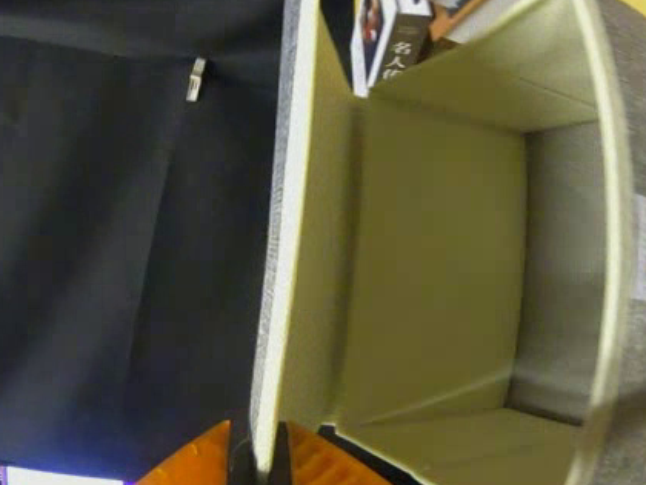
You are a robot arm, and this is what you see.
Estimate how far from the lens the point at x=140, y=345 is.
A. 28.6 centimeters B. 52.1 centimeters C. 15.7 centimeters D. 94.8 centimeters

D

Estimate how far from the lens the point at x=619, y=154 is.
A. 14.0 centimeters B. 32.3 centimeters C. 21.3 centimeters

A

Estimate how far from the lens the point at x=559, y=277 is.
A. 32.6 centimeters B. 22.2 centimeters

A

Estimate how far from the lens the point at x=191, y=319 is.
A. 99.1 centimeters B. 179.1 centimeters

A

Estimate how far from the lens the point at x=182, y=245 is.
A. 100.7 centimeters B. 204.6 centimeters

A

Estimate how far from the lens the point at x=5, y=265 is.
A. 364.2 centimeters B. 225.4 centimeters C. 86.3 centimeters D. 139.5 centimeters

C

